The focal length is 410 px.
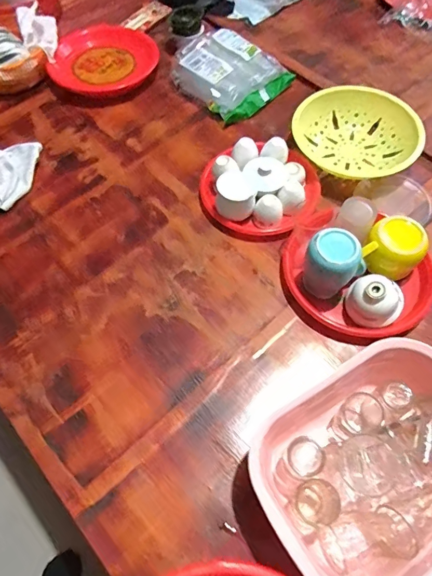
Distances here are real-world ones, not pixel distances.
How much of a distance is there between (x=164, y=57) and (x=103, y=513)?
3.282 feet

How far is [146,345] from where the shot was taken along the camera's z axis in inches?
26.99

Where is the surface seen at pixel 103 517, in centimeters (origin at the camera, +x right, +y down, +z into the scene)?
(-15.5, 31.5, 57.0)

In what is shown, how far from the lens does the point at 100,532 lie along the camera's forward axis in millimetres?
561

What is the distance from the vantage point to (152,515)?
57.2cm

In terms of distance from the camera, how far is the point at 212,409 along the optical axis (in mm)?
630

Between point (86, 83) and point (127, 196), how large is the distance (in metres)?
0.38

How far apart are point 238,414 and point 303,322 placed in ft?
0.61

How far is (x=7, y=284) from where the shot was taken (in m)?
0.75

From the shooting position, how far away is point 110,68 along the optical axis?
1.01 meters

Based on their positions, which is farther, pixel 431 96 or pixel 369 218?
pixel 431 96

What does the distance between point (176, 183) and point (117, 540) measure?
0.64m

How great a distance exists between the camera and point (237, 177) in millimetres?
762

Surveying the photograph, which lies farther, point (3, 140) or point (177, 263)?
point (3, 140)

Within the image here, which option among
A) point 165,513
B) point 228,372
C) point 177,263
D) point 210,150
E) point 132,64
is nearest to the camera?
point 165,513

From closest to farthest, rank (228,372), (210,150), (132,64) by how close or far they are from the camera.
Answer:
(228,372)
(210,150)
(132,64)

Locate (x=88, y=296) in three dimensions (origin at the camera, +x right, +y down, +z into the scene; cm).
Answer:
(-22.7, 1.5, 73.5)

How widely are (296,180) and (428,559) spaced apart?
23.61 inches

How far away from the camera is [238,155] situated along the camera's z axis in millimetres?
802

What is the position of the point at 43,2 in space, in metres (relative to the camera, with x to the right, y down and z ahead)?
(-0.426, -0.706, 1.025)

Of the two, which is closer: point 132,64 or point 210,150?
point 210,150

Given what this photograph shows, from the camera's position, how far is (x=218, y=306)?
2.339 feet

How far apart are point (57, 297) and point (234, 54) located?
26.24 inches
